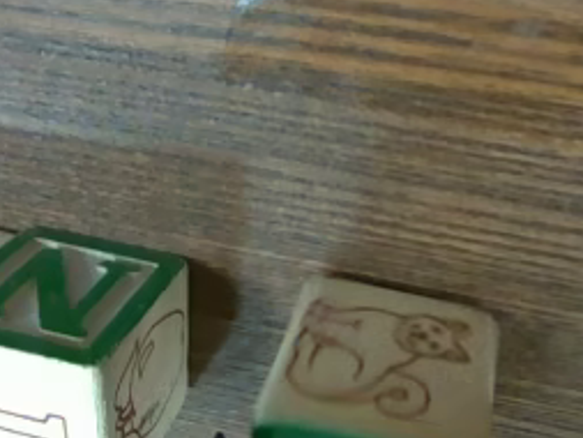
Distance of pixel (132, 277) from the lens, in cm?
=> 12.0
Not the pixel distance, the real one: how far is pixel (275, 185) from pixel (146, 35), in cm?
=> 2.9
Which one is more distant from the lens: pixel (208, 171) or pixel (561, 107)?
=> pixel (208, 171)
What's the camera's distance to pixel (56, 427), in cm?
=> 10.7
what depth is pixel (409, 125) at
(in cm)
=> 10.5
what depth is pixel (275, 185) at
(in cm)
=> 11.5
Say the depth of pixel (146, 35). (in cm)
=> 11.0
